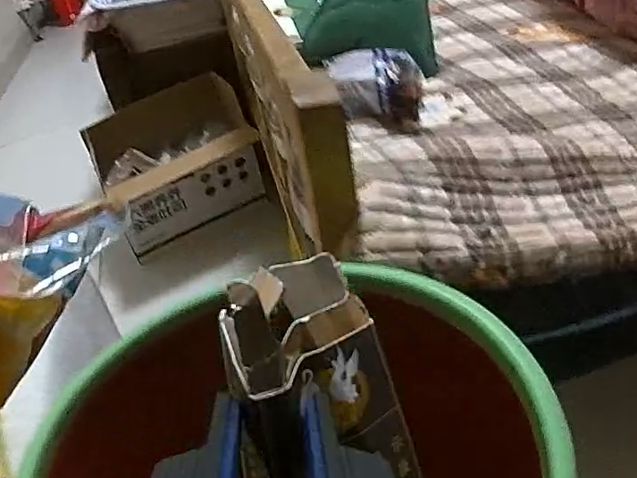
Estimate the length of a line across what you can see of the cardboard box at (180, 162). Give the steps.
Real size ≈ 27.9 cm
Endpoints: (147, 96), (209, 220)
Size in the image = sqrt((209 - 147)^2 + (220 - 96)^2) = 139 px
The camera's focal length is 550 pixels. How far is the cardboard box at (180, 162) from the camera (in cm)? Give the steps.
Distance = focal length * real size / size in the image = 550 * 27.9 / 139 = 110.4 cm
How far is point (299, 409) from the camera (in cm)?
11.7
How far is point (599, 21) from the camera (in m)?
0.629
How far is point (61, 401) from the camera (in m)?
0.262
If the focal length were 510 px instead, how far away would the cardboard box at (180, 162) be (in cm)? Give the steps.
Distance = focal length * real size / size in the image = 510 * 27.9 / 139 = 102.4 cm
